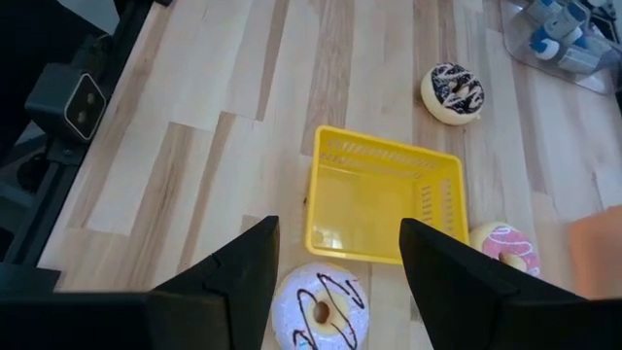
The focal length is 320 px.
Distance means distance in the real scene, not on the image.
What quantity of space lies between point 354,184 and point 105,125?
9.68 inches

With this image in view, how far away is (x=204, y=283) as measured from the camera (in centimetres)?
6.2

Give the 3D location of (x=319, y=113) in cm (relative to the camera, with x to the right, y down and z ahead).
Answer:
(0.9, -7.2, 35.8)

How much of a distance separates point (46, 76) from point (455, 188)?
0.360 m

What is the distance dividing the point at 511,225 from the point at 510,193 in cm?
4.2

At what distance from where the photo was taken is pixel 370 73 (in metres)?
0.401

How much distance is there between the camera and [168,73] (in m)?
0.322

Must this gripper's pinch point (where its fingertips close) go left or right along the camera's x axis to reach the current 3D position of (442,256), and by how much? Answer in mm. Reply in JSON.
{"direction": "right", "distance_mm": 22}

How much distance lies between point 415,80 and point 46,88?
1.282ft

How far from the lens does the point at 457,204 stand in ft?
0.996

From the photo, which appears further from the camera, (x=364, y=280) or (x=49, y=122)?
(x=364, y=280)

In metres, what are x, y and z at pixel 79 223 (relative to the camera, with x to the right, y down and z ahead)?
(-0.188, 0.038, 0.254)

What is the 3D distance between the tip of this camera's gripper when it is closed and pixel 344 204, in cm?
22.0

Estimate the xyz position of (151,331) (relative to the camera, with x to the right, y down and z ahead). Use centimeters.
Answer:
(-1.9, 1.8, 3.6)

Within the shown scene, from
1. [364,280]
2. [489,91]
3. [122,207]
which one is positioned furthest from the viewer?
[489,91]

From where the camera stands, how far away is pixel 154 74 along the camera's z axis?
0.317m

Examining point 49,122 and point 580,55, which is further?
point 580,55

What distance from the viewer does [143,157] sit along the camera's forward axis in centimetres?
28.6

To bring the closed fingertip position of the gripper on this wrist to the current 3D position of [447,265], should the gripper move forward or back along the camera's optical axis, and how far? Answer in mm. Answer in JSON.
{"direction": "back", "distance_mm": 34}

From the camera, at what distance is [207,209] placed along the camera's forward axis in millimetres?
287

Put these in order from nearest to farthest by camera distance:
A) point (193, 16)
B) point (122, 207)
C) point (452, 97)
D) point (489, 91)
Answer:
point (122, 207)
point (193, 16)
point (452, 97)
point (489, 91)

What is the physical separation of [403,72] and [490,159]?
0.161m

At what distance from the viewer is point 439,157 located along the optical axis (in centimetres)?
31.3

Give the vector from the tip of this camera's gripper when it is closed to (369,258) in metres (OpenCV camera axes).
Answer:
(0.037, 0.048, 0.147)

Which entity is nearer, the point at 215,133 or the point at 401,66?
the point at 215,133

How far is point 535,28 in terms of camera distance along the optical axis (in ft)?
1.672

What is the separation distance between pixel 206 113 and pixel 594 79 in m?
0.639
